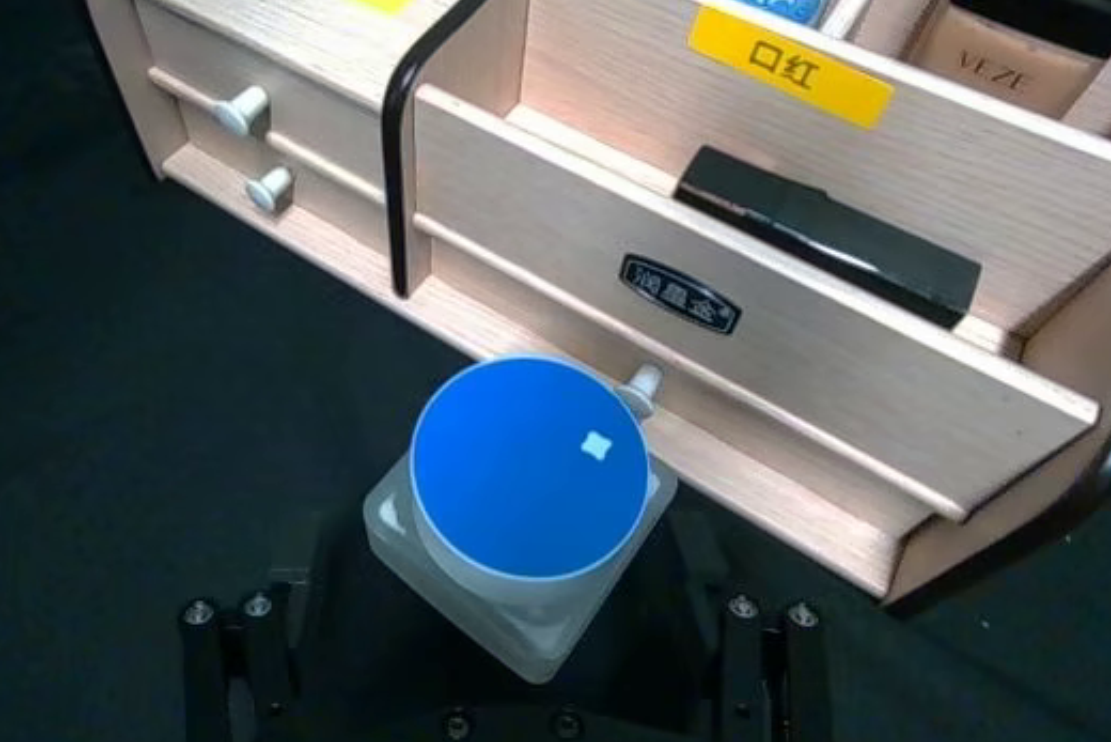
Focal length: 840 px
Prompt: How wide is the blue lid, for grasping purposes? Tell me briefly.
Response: I'd put it at 5.2 centimeters.

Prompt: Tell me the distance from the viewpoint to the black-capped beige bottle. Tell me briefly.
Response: Close to 19.3 centimeters.

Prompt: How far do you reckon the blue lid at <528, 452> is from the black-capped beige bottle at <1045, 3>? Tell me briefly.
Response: It's about 15.8 centimeters.

